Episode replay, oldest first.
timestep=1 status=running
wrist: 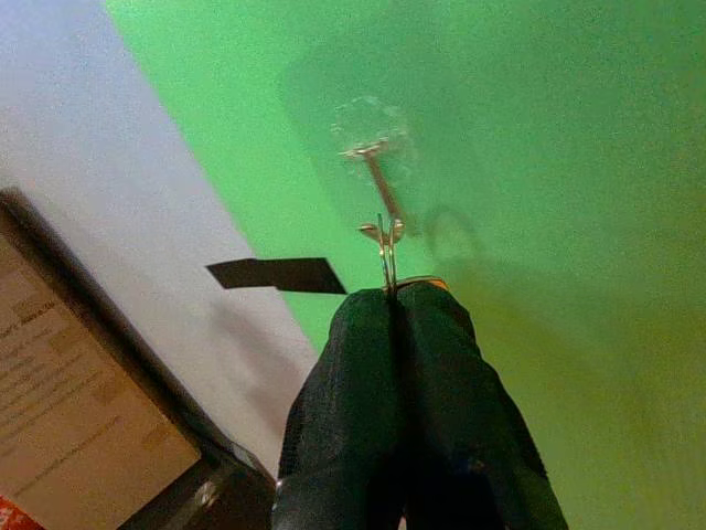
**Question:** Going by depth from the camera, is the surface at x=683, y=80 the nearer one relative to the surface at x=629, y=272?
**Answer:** Yep

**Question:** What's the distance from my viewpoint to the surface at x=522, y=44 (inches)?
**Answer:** 3.1

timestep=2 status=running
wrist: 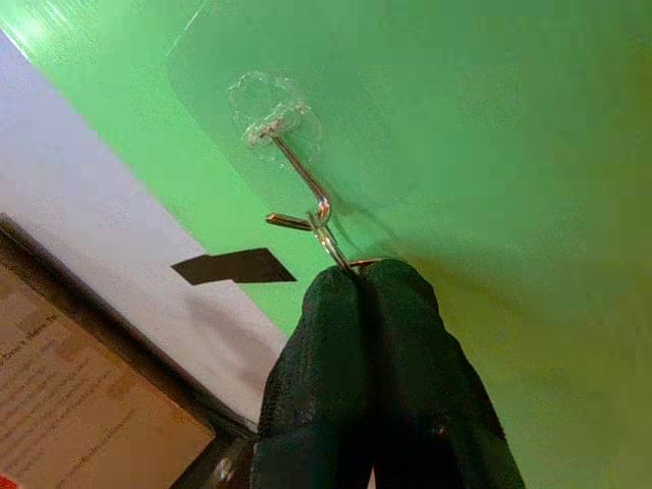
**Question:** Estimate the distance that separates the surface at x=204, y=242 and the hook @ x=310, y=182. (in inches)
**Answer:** 3.8

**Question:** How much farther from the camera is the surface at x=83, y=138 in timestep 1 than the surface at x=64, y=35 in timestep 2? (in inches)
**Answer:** 5.5

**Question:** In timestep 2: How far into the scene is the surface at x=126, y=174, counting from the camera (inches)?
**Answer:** 7.1

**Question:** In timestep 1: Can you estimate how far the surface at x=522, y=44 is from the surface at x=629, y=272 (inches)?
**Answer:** 2.0

